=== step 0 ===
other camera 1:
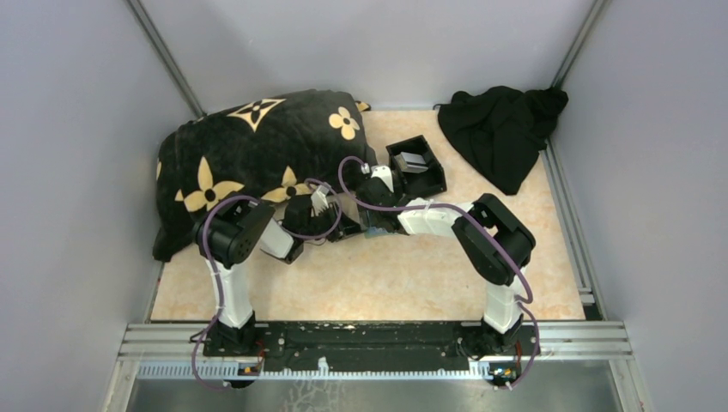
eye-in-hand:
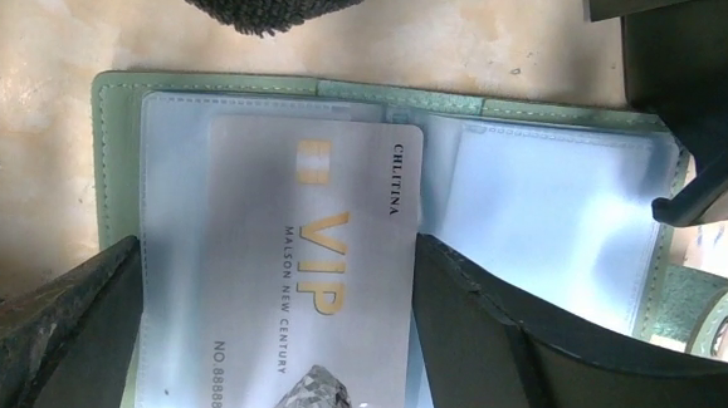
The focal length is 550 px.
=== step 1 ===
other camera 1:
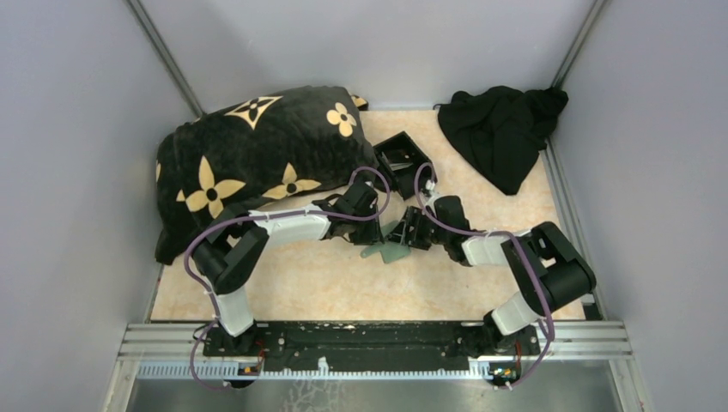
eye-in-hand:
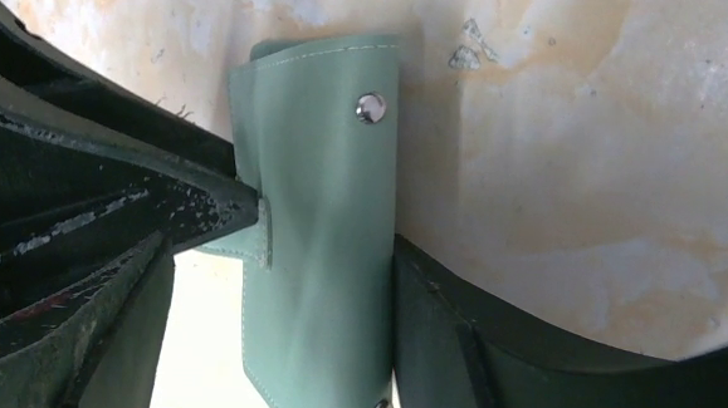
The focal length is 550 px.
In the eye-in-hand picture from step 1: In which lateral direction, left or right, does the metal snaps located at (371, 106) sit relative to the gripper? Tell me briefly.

right

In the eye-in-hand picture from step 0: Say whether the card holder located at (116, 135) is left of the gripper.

Yes

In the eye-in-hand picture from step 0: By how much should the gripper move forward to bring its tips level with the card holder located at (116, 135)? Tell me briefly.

Around 2.4 centimeters forward.

